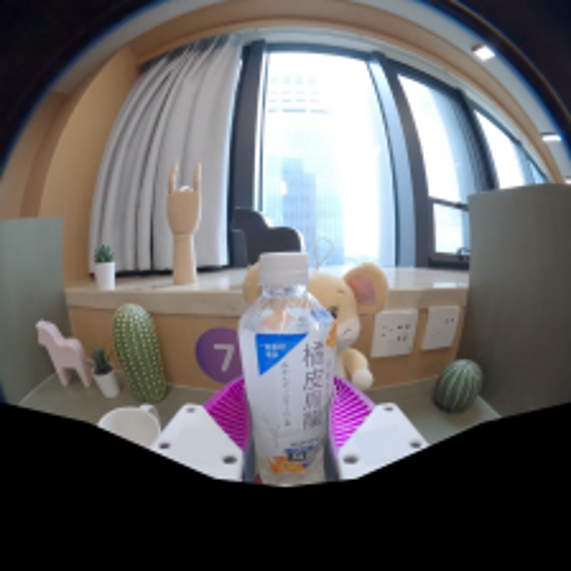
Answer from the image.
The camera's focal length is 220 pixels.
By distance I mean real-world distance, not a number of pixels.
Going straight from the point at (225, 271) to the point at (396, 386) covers 0.608 meters.
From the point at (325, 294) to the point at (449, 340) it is 0.335 meters.
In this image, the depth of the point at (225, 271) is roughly 0.730 meters.
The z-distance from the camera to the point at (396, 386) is 0.386 meters.
